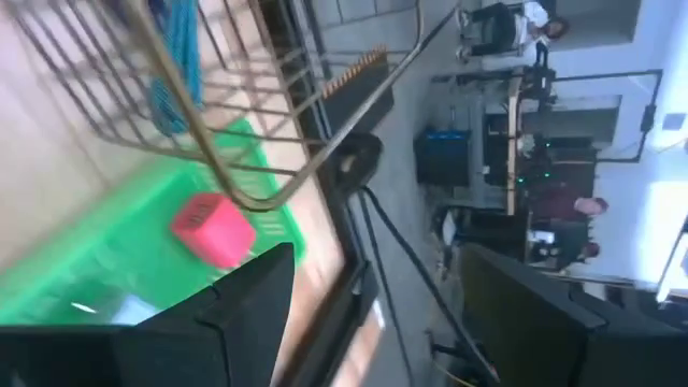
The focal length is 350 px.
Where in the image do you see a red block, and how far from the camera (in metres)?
[211,228], 0.211 metres

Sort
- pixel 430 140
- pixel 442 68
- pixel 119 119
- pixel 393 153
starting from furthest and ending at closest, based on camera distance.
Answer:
1. pixel 442 68
2. pixel 430 140
3. pixel 393 153
4. pixel 119 119

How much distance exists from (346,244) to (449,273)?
4004 millimetres

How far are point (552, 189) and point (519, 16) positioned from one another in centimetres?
167.6

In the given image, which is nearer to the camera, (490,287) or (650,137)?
(490,287)

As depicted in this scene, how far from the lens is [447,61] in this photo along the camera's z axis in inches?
135.26

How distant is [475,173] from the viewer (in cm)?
314.1

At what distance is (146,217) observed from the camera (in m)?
0.208

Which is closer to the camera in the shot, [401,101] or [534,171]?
[401,101]

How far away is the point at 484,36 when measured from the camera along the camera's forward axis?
3088mm

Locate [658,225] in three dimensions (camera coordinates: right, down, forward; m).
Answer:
(3.054, 0.291, 3.390)

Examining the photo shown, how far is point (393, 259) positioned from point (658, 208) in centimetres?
270.4

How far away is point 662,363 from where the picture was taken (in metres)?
0.046

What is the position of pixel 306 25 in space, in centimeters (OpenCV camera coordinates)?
(-3.7, -15.8, 32.5)

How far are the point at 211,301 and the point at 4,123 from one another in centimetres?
15.9

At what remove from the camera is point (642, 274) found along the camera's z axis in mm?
3603

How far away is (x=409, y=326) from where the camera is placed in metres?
3.189

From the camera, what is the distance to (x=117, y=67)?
0.190m
